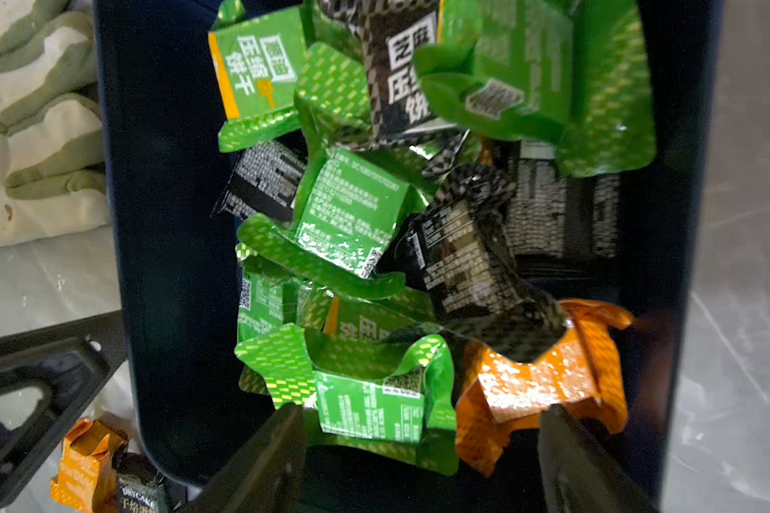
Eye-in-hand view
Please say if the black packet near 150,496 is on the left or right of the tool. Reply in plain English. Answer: The side of the gripper that the black packet near 150,496 is on is the left.
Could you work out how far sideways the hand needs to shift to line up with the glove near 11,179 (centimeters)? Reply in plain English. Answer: The side-to-side move that centers the gripper on the glove near 11,179 is 25.4cm left.
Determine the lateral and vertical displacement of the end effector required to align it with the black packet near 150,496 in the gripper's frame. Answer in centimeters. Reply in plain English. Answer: To center the black packet near 150,496 on the tool axis, the gripper moves 16.1cm left and 14.5cm down.
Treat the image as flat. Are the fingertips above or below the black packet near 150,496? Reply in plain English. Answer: The fingertips appear above the black packet near 150,496 in the image.
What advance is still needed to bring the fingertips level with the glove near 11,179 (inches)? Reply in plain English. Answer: The approach depth from the fingertips to the glove near 11,179 is about 5.5in.
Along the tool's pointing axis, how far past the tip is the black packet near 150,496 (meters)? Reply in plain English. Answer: Projected onto the approach axis, the distance from the fingertips to the black packet near 150,496 comes to 0.054m.
